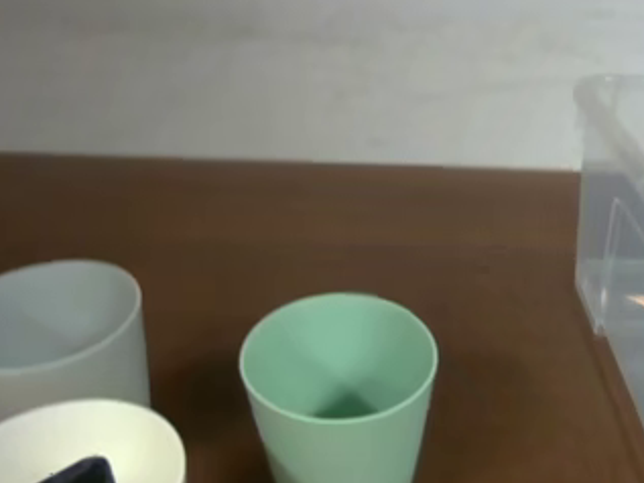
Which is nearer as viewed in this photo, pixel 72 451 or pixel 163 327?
pixel 72 451

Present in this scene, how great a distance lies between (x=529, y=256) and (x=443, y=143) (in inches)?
6.95

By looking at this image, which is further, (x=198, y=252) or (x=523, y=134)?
(x=523, y=134)

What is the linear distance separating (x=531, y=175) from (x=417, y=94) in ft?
0.427

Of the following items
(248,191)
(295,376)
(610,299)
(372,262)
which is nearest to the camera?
(295,376)

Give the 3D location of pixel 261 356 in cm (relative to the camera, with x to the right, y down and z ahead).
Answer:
(-2.4, 4.7, 28.0)

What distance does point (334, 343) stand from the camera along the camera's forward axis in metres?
0.302

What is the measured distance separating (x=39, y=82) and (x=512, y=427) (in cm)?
52.5

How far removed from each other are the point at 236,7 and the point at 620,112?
34.0 cm

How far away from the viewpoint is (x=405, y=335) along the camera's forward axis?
0.284 m

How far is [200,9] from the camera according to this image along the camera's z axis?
590 millimetres

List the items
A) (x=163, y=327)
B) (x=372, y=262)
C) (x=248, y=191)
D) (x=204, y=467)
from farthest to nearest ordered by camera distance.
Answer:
1. (x=248, y=191)
2. (x=372, y=262)
3. (x=163, y=327)
4. (x=204, y=467)

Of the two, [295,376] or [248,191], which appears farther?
[248,191]

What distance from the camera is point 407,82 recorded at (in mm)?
589

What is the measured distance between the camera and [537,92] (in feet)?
1.882

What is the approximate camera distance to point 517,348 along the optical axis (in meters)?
0.383

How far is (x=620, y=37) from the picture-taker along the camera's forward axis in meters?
0.539

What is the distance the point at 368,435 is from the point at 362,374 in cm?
7.6

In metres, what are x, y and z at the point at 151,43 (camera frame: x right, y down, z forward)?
(-0.143, -0.171, 0.611)

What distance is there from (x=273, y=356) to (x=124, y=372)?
6.2 cm

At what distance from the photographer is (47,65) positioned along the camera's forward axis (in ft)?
2.087

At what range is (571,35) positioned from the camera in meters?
0.547

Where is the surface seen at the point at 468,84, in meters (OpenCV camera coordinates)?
(0.132, -0.141, 0.581)
